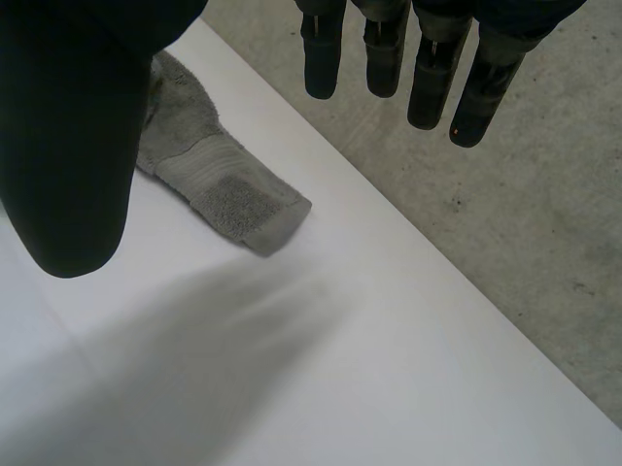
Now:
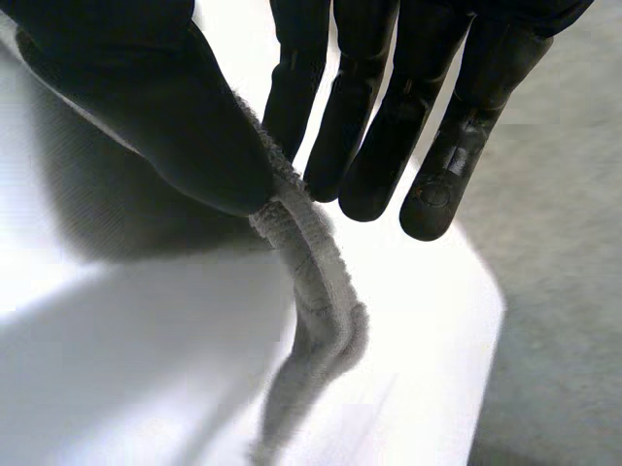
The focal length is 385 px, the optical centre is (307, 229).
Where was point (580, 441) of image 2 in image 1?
out of view
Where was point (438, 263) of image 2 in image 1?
[566, 432]
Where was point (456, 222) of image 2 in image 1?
[556, 367]
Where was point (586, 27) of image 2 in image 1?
out of view
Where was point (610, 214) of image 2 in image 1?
out of view
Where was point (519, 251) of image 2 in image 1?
out of view
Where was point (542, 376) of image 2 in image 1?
out of view
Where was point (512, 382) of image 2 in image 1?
out of view
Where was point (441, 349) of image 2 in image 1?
out of view
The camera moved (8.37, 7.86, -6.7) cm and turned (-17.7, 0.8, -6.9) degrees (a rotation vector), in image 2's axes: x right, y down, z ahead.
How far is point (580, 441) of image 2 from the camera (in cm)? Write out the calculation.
In image 1: out of view, so can't triangulate
Depth by eye ≈ 71.2 cm
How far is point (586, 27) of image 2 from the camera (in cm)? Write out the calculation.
In image 1: out of view, so can't triangulate
Depth by eye ≈ 49.9 cm
